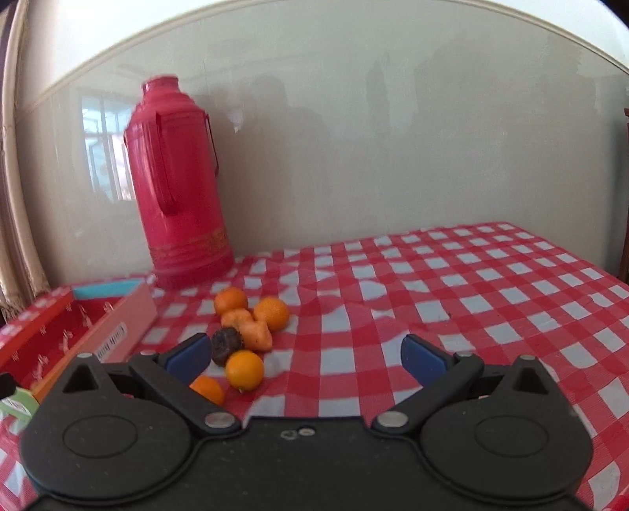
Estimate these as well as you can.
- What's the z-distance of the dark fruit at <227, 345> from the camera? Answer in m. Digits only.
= 0.253
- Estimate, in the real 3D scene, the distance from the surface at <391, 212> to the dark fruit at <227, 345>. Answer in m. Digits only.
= 0.429
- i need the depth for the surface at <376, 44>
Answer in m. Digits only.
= 0.442
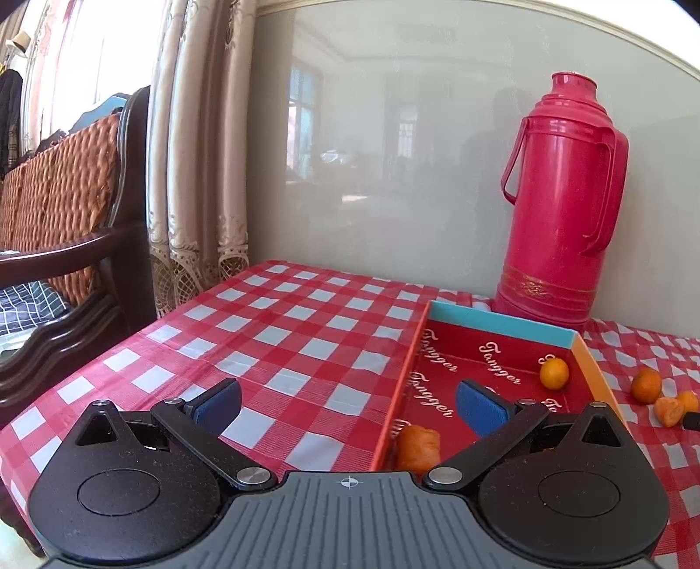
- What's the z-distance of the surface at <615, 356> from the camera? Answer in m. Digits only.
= 0.334
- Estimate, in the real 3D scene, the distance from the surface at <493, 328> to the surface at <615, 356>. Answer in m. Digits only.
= 0.225
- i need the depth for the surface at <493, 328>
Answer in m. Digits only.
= 0.308
